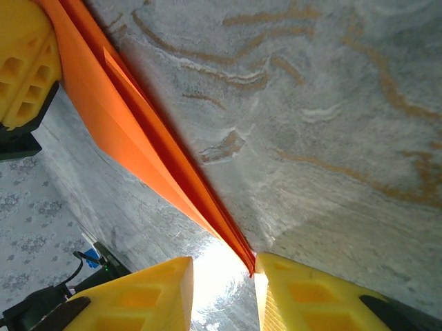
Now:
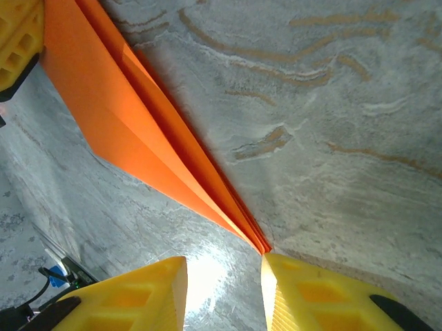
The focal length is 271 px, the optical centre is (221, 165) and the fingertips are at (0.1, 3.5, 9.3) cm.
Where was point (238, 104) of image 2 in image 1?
[195, 107]
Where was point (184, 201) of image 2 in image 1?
[171, 200]
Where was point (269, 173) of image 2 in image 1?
[232, 177]
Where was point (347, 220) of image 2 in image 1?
[305, 229]
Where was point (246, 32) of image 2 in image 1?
[189, 33]
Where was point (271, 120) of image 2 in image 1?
[224, 124]
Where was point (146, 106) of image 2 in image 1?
[129, 108]
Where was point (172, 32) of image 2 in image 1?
[130, 34]
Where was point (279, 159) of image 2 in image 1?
[237, 164]
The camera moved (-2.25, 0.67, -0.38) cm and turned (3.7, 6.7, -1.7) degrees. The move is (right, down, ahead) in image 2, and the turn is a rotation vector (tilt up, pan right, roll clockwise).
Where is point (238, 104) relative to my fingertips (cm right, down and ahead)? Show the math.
Match in image 1: (195, 107)
Lens distortion: small
Without the rotation = (195, 107) rotated by (-3.7, -6.7, 1.7) degrees = (165, 123)
Shift in x = 165 - 238 = -73 px
Pixels from centre = 165 - 221 = -56 px
Depth = (focal length * move right - pixels from centre * move ahead) / shift = (271 * (-2.25) - (-56) * (-0.38)) / (-73) = (-609.75 - 21.28) / (-73) = -631.03 / (-73) = 8.6 cm
Right of the camera = (x - centre x) * depth / focal length = (238 - 221) * 8.6 / 271 = 0.5 cm
Down from the camera = (y - centre y) * depth / focal length = (104 - 165) * 8.6 / 271 = -1.9 cm
From the fingertips = (right, down, depth) - fingertips = (0.5, -1.9, 8.6) - (0.1, 3.5, 9.3) = (0.4, -5.4, -0.7) cm
Between the fingers? no
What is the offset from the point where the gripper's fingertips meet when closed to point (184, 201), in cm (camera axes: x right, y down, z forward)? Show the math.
Match in image 1: (171, 200)
Lens distortion: small
Without the rotation = (171, 200) rotated by (-3.7, -6.7, 1.7) degrees = (135, 217)
Shift in x = 135 - 184 = -49 px
Pixels from centre = 135 - 221 = -86 px
Depth = (focal length * move right - pixels from centre * move ahead) / shift = (271 * (-2.25) - (-86) * (-0.38)) / (-49) = (-609.75 - 32.68) / (-49) = -642.43 / (-49) = 13.1 cm
Right of the camera = (x - centre x) * depth / focal length = (184 - 221) * 13.1 / 271 = -1.8 cm
Down from the camera = (y - centre y) * depth / focal length = (201 - 165) * 13.1 / 271 = 1.7 cm
From the fingertips = (right, down, depth) - fingertips = (-1.8, 1.7, 13.1) - (0.1, 3.5, 9.3) = (-1.9, -1.8, 3.8) cm
Between the fingers? no
